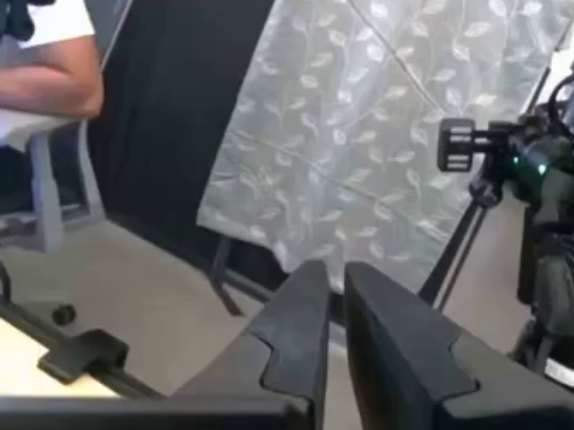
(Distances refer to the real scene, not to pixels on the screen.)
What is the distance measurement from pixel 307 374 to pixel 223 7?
1534 millimetres

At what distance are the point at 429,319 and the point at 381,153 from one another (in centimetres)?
128.4

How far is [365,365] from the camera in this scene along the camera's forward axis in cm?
8.9

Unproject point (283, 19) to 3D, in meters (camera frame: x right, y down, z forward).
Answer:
(-0.009, -0.495, 1.388)

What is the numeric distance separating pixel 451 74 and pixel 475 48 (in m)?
0.075

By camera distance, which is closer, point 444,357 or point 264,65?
point 444,357

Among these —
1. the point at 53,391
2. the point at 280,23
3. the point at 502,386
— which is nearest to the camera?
the point at 502,386

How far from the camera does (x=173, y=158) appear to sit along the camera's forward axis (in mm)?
1618

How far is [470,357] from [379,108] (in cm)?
129.9

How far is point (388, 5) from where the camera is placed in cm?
129.2

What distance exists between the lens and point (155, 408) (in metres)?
0.036

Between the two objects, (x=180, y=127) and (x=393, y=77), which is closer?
(x=393, y=77)

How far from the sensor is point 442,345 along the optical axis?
7.1 cm

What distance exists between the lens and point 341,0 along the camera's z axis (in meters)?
1.331

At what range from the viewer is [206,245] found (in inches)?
64.60

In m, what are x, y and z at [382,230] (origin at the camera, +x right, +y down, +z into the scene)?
(0.235, 0.037, 1.366)

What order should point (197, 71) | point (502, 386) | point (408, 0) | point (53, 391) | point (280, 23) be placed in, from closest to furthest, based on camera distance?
point (502, 386) < point (53, 391) < point (408, 0) < point (280, 23) < point (197, 71)

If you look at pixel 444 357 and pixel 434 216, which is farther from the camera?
pixel 434 216

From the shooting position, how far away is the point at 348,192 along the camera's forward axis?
1376mm

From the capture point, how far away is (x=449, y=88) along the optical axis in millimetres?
1268

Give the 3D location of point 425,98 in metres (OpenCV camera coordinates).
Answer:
(0.324, -0.272, 1.288)

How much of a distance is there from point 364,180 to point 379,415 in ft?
4.244

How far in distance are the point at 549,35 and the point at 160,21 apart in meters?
1.005
